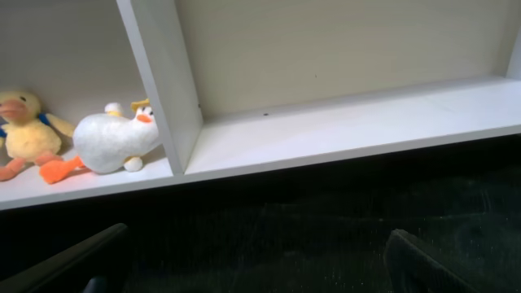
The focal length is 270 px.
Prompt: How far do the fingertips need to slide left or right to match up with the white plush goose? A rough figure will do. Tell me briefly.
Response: Approximately 19 cm left.

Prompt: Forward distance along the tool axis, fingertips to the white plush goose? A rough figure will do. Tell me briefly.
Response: Close to 22 cm.

